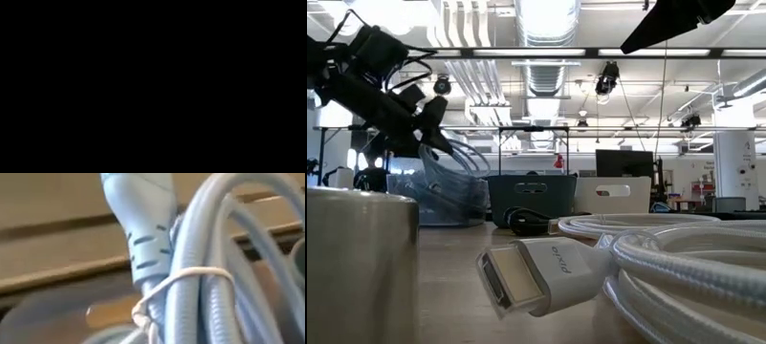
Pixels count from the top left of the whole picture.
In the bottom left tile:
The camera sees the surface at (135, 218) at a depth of 9.8 centimeters.
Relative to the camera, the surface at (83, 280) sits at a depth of 31.1 centimeters.
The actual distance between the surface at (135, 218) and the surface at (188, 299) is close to 2.9 centimeters.
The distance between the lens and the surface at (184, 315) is 7.7 centimeters.
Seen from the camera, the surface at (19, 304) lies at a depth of 27.3 centimeters.
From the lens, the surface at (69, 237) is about 165.0 centimeters away.
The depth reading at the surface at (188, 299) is 7.9 centimeters.
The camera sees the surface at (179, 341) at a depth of 7.5 centimeters.
